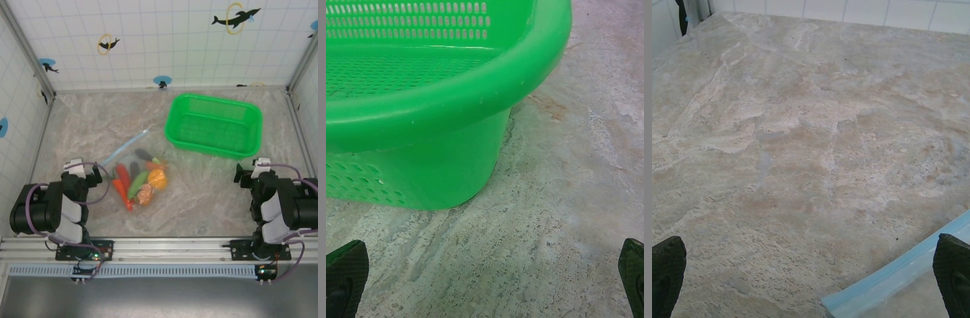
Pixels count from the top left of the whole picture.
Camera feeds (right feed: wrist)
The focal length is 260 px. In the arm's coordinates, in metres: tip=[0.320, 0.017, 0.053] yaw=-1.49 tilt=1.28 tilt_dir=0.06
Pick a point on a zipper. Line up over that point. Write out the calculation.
Zipper: pixel (913, 268)
Going straight down, the gripper lands at: (803, 297)
Error right in the picture: about 0.061 m
Error up in the picture: about 0.015 m
Picture right, in the arm's axes = (cos(yaw), sin(yaw)) = (cos(-1.49), sin(-1.49)) = (0.081, -0.997)
Picture up, in the arm's axes = (-sin(yaw), cos(yaw)) = (0.997, 0.081)
Move = error right * picture right + error up * picture up = 0.061 * (0.081, -0.997) + 0.015 * (0.997, 0.081) = (0.020, -0.060) m
Goal = tip + move = (0.320, 0.017) + (0.020, -0.060) = (0.340, -0.043) m
Distance to move = sqrt(0.020^2 + (-0.060)^2) = 0.063 m
Lined up before moving (within 0.02 m)? 0.063 >= 0.02, so no
